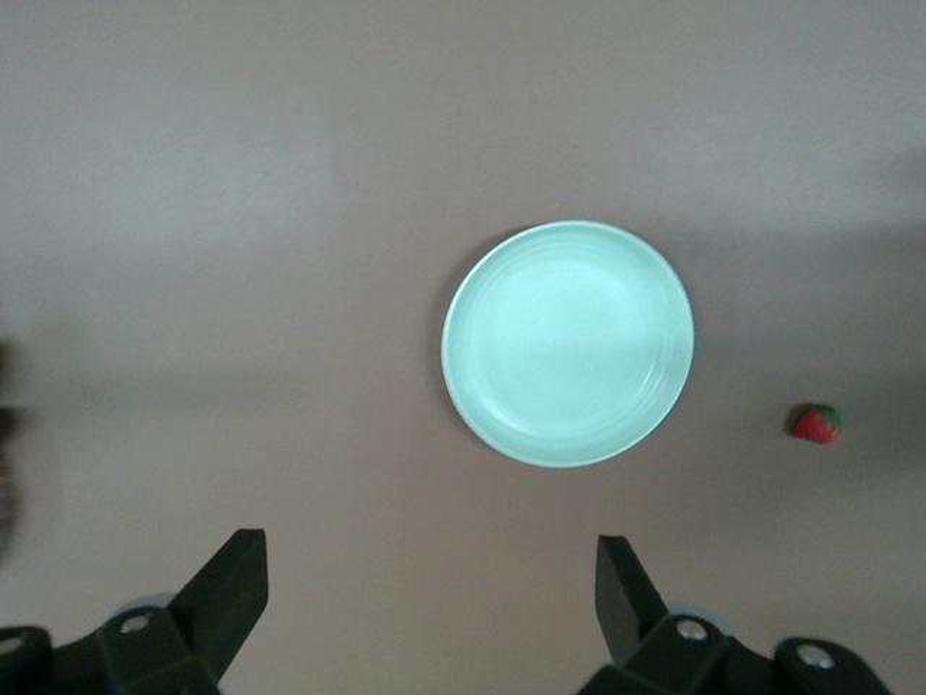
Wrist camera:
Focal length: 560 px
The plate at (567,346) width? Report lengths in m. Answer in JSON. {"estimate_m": 0.198}
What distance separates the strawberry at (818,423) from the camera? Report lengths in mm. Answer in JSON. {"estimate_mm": 466}
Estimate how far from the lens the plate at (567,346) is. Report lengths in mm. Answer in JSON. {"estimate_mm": 464}
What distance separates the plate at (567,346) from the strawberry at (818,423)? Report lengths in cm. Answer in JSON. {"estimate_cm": 22.1}
